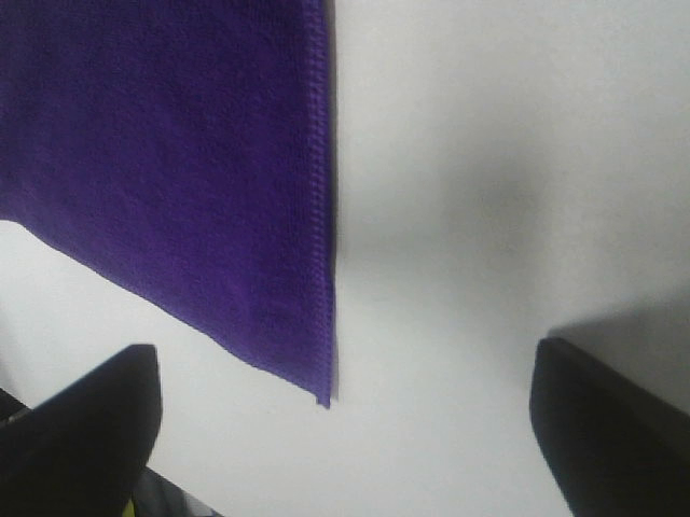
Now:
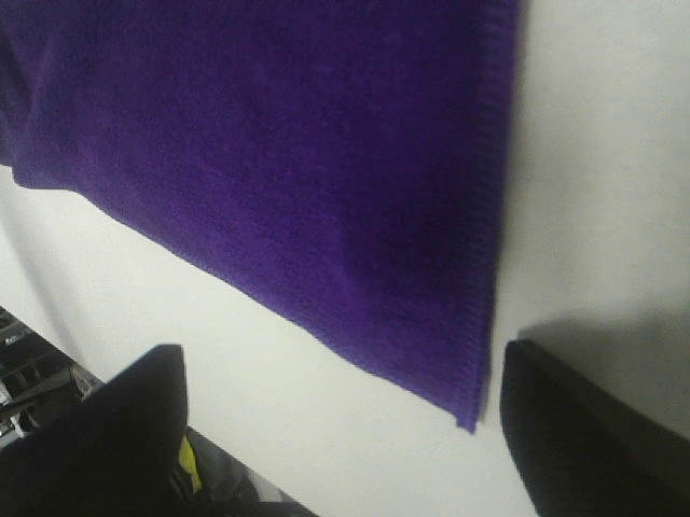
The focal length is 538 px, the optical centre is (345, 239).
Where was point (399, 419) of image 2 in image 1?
[279, 406]
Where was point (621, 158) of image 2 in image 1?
[387, 194]
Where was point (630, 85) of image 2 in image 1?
[385, 149]
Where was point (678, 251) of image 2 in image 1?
[425, 253]
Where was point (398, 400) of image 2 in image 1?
[277, 389]
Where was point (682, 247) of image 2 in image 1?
[426, 250]
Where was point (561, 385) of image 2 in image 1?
on the gripper
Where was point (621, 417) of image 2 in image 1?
on the gripper
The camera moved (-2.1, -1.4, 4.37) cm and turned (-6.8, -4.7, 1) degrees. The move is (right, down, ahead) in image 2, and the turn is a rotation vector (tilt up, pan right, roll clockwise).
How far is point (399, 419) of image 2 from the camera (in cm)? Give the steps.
Match in image 1: (279, 406)
Lens distortion: small
Corrected for the turn = (279, 406) rotated by (6.8, 4.7, -1) degrees = (327, 338)
Disparity in y = 338 - 419 = -81 px
Pixels from centre = 338 - 239 = 99 px
Depth = (focal length · move down - pixels from centre · move ahead) / disparity = (538 · (-1.4) - 99 · 4.37) / (-81) = (-753.2 - 432.63) / (-81) = -1185.83 / (-81) = 14.6 cm
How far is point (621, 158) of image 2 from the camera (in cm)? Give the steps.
Match in image 1: (387, 194)
Lens distortion: small
Corrected for the turn = (387, 194) rotated by (6.8, 4.7, -1) degrees = (432, 127)
Disparity in x = 432 - 621 = -189 px
Pixels from centre = 432 - 345 = 87 px
Depth = (focal length · move right - pixels from centre · move ahead) / disparity = (538 · (-2.1) - 87 · 4.37) / (-189) = (-1129.8 - 380.19) / (-189) = -1509.99 / (-189) = 8.0 cm
